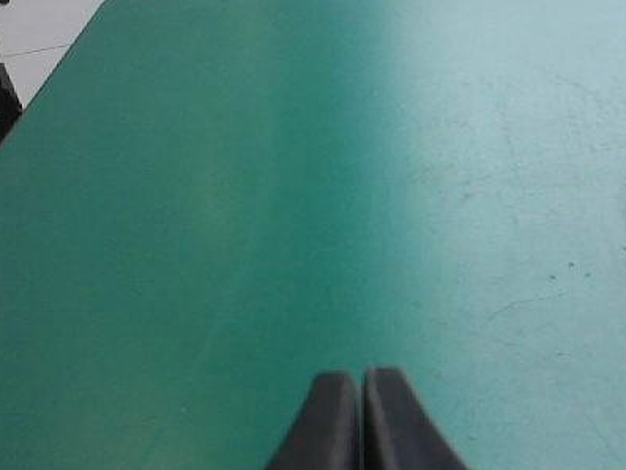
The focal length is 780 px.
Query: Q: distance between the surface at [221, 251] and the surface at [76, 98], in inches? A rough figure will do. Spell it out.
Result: Nine inches
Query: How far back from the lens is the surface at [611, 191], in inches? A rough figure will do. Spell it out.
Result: Sixteen inches
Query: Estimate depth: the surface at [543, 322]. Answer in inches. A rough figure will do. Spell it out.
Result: Fourteen inches
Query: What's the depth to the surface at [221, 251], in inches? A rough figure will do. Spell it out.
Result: Seventeen inches
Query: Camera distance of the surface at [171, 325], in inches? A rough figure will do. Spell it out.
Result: Fifteen inches
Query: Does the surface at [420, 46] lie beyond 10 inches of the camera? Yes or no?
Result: Yes
